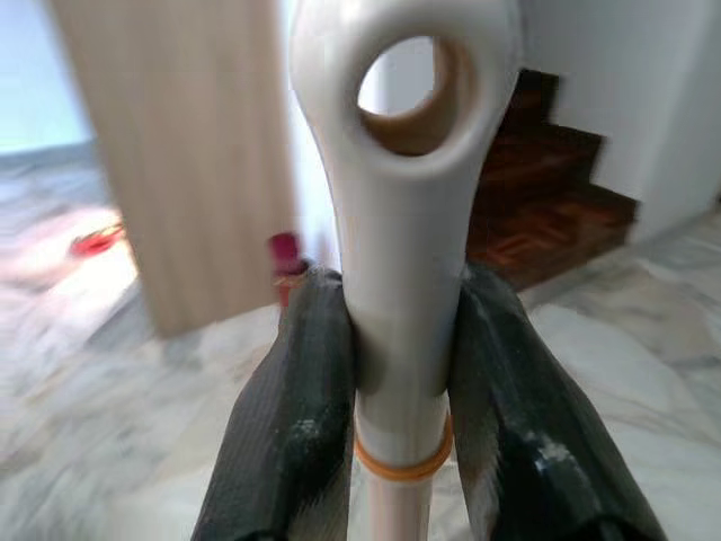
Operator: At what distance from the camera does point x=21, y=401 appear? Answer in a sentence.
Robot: Along the camera's viewing axis, point x=21, y=401 is 108.3 centimetres out.
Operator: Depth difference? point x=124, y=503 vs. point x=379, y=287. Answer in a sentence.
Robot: The offset in depth of point x=124, y=503 relative to point x=379, y=287 is 81.1 centimetres.
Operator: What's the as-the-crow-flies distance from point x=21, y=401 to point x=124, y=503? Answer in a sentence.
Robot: Point x=124, y=503 lies at a distance from point x=21, y=401 of about 42.2 centimetres.
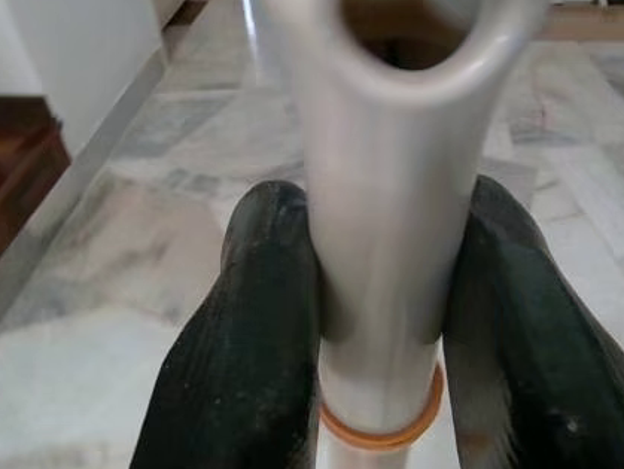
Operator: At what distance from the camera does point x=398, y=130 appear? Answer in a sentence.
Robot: Along the camera's viewing axis, point x=398, y=130 is 6.2 centimetres out.
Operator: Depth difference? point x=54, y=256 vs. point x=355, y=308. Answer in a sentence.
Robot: The offset in depth of point x=54, y=256 relative to point x=355, y=308 is 110.9 centimetres.
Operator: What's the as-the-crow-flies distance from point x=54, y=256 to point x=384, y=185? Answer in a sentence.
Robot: Point x=384, y=185 lies at a distance from point x=54, y=256 of about 123.4 centimetres.
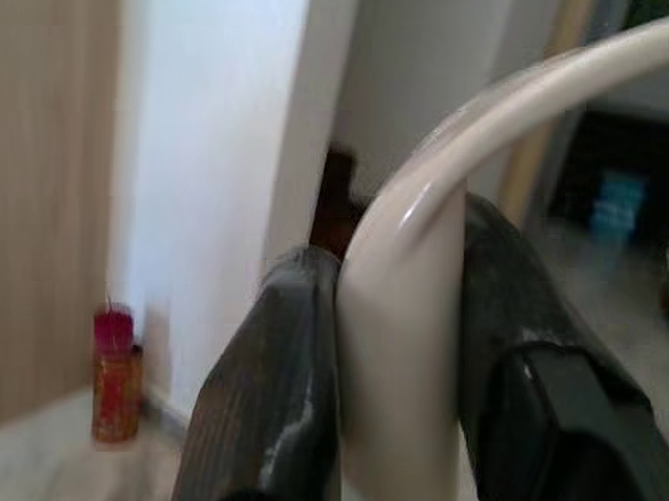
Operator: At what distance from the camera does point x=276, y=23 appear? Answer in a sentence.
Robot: Along the camera's viewing axis, point x=276, y=23 is 86.1 centimetres out.
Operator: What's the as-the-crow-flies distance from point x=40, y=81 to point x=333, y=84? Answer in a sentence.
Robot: Point x=333, y=84 lies at a distance from point x=40, y=81 of about 52.5 centimetres.
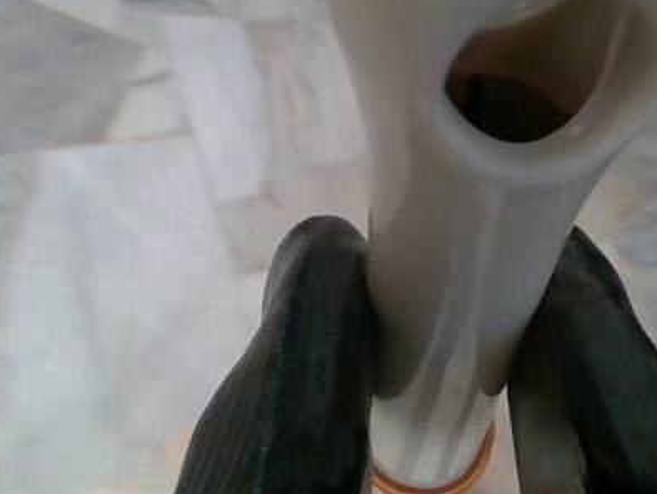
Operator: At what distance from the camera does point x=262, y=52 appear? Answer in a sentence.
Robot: Along the camera's viewing axis, point x=262, y=52 is 111.5 centimetres out.
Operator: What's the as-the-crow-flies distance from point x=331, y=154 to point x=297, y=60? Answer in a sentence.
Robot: Point x=297, y=60 lies at a distance from point x=331, y=154 of about 19.0 centimetres.
